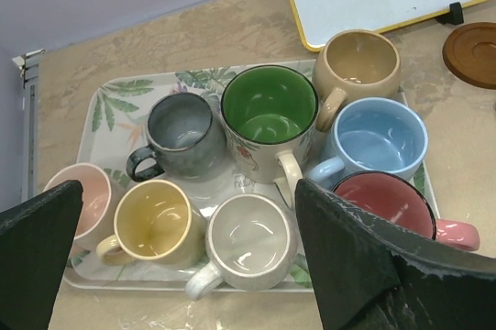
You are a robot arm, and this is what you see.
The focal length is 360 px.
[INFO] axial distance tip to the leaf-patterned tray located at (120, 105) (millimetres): 318
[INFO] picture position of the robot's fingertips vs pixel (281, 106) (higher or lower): lower
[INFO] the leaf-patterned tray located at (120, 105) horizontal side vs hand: left
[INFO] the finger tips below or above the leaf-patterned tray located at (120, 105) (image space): below
